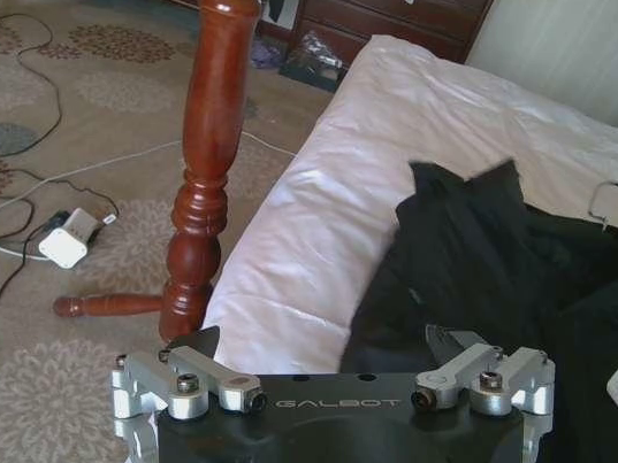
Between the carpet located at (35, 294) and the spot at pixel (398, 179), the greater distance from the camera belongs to the carpet located at (35, 294).
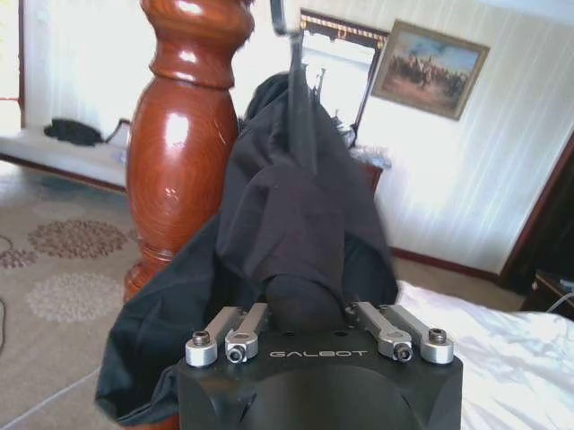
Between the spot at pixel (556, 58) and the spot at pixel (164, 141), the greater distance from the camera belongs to the spot at pixel (556, 58).
